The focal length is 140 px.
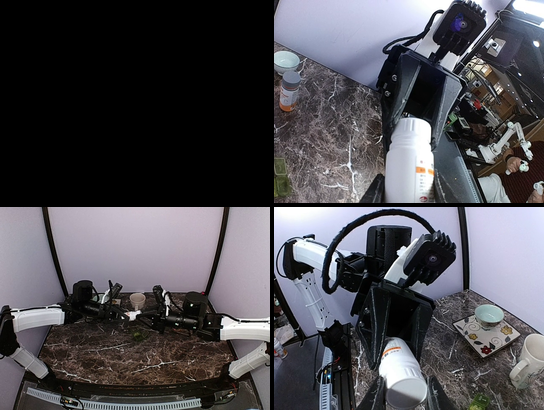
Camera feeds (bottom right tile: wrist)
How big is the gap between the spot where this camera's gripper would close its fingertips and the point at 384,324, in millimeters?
57

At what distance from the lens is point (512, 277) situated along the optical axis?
0.507 m

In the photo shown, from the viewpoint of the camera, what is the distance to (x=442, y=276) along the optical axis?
0.791 m

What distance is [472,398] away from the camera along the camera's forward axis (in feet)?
0.986

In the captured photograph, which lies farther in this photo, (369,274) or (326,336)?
(326,336)

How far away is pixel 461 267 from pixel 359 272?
2.406 feet

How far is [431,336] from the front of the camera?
1.774 feet

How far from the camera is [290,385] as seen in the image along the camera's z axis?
1.293 feet

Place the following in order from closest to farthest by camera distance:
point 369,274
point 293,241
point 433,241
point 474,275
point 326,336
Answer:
point 433,241, point 369,274, point 293,241, point 326,336, point 474,275

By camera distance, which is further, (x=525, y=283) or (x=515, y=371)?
(x=525, y=283)

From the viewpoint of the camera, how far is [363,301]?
0.559ft

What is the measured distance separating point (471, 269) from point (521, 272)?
33.5 centimetres

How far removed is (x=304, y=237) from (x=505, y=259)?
761 mm

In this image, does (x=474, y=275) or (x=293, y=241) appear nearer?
(x=293, y=241)

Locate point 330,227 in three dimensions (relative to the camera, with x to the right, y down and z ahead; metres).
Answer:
(-0.327, -0.351, 0.503)

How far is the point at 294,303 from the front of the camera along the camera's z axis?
580 mm

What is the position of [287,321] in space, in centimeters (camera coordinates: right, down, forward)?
(-77.8, 8.2, 73.5)

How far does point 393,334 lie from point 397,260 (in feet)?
0.297

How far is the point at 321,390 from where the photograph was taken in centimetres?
38.0

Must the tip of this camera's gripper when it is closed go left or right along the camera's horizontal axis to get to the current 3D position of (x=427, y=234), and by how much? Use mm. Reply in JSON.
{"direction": "right", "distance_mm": 20}

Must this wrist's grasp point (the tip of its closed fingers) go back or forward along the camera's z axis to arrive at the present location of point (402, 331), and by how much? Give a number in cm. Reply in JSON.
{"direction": "forward", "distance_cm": 8.7}

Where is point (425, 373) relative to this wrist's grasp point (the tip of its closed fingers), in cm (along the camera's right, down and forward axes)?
(6.1, 14.3, 31.3)

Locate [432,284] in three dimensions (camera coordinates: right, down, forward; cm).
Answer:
(15.0, -13.5, 79.1)

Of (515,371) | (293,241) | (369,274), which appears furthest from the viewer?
(293,241)

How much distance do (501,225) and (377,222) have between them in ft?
1.822

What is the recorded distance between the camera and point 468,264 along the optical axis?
778 millimetres

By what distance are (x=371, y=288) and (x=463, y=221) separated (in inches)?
30.48
